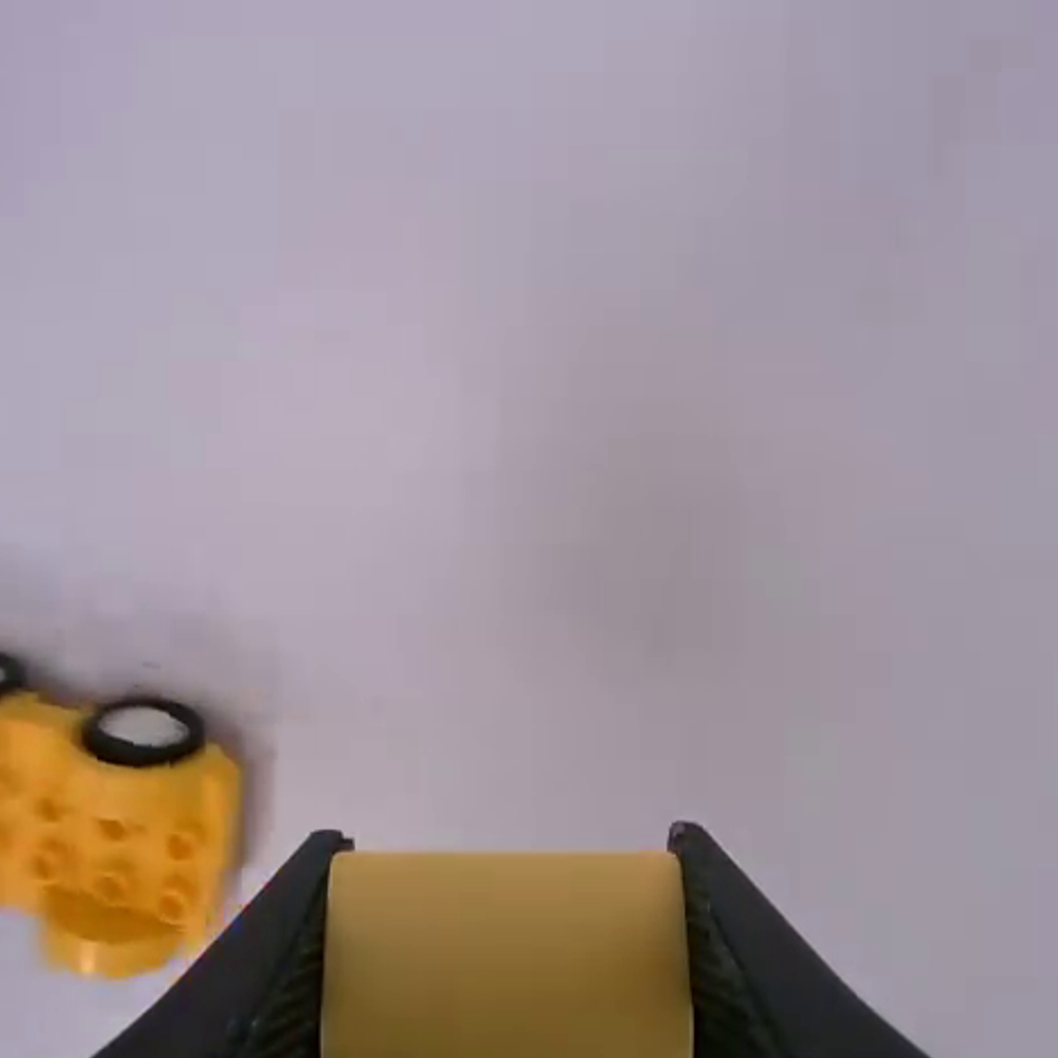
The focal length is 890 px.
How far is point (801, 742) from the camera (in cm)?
19.9
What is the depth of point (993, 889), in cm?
20.1
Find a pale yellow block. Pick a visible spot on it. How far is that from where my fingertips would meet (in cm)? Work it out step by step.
Where the fingertips would meet: at (504, 878), depth ≈ 9.5 cm
Pale yellow block: at (532, 970), depth ≈ 7.9 cm
Ahead = object depth - fingertip depth = 7.9 - 9.5 = -1.6 cm
Right of the fingertips ≈ 0.2 cm
Down from the fingertips ≈ 0.3 cm
Straight-line distance = √(ahead² + right² + down²) = √((-1.6)² + 0.2² + 0.3²) = 1.6 cm
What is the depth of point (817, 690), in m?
0.196
